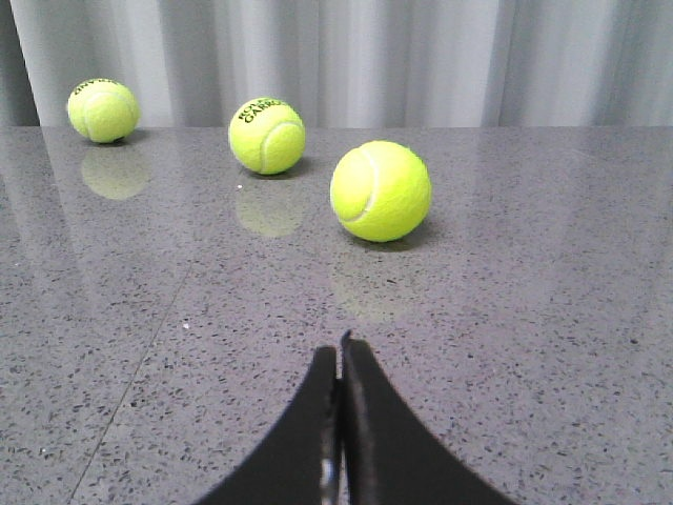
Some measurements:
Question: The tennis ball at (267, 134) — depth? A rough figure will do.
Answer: 44 cm.

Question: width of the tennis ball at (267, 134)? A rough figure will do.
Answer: Just about 7 cm.

